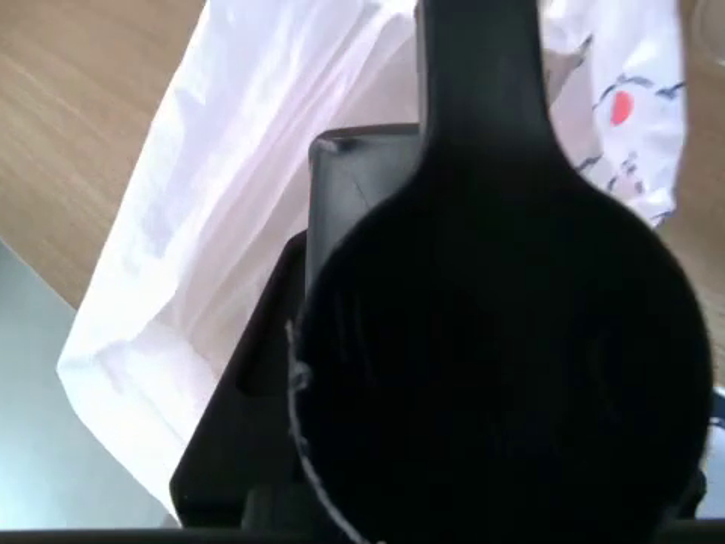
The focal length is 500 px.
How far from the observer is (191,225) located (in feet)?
0.772

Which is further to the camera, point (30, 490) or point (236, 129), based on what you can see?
point (30, 490)

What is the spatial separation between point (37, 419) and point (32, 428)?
25 millimetres

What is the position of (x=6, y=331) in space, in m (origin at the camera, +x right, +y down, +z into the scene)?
(-0.993, 0.166, 1.326)

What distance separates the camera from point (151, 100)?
16.64 inches

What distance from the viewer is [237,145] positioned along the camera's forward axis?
9.31 inches

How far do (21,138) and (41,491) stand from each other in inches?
42.89

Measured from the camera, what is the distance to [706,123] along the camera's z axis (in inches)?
11.18

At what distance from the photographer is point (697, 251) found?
10.56 inches

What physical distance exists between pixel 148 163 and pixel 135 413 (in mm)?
124

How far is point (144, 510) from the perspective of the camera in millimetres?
1105

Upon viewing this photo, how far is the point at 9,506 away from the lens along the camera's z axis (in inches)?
46.90

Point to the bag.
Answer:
(221,227)

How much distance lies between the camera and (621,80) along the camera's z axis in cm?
18.7

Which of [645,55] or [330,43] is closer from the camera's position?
[645,55]

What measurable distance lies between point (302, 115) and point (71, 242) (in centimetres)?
27.1

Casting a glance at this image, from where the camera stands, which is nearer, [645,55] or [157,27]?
[645,55]

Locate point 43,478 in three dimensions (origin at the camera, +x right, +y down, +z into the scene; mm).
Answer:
(-799, 514, 1191)
